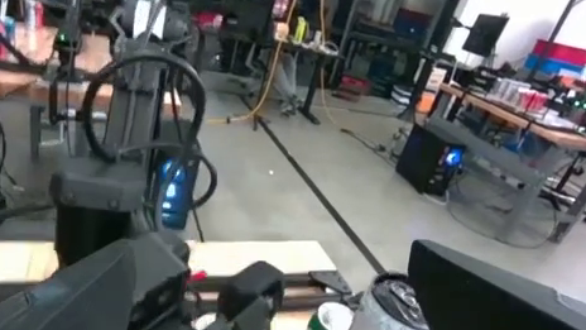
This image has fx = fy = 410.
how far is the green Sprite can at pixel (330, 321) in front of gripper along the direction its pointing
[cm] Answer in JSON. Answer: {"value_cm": 30.6}
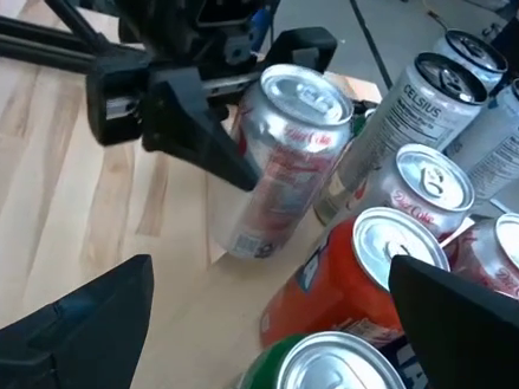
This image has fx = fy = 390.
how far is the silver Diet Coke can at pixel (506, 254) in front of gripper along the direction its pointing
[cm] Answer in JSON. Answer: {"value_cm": 9.4}
